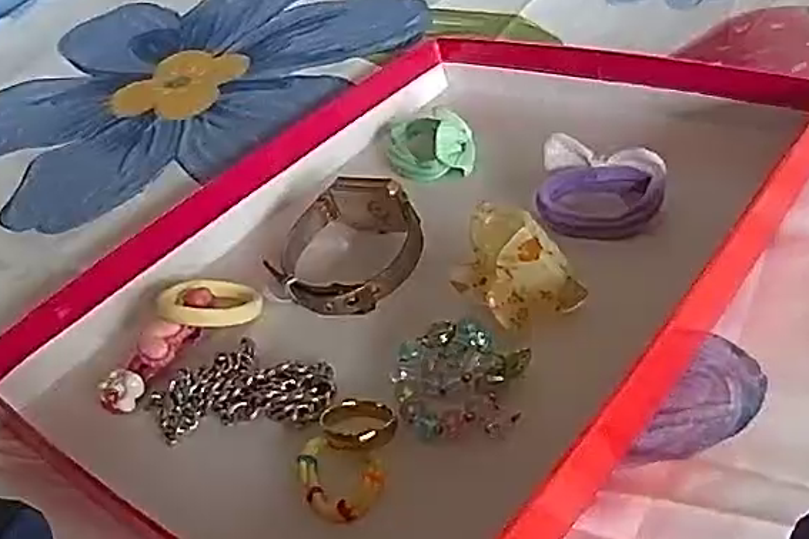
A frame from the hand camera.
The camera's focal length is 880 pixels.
(1) The brooch remains still. In the picture, must the yellow clip travel down or up to get to it?
Solution: down
(2) In the photo, is the watch further right or further left than the yellow clip?
Solution: left
(3) Assuming the brooch stays put, should the watch be carried down or up in the picture to reach it?
Solution: down
